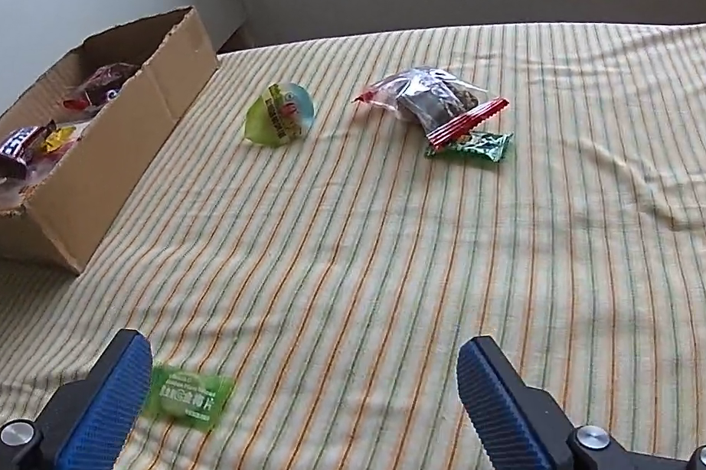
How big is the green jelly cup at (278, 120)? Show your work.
Actual size: about 4.7 cm
Edge pixels: (267, 147), (294, 82)
Size in the image = sqrt((294 - 267)^2 + (147 - 82)^2) = 70 px
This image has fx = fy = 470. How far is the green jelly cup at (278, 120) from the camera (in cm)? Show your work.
Depth = focal length * actual size / size in the image = 470 * 4.7 / 70 = 31.6 cm
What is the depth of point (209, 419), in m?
0.181
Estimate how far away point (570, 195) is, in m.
0.206
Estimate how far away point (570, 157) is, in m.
0.222
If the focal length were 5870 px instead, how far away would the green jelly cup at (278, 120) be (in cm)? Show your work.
Depth = focal length * actual size / size in the image = 5870 * 4.7 / 70 = 394.1 cm
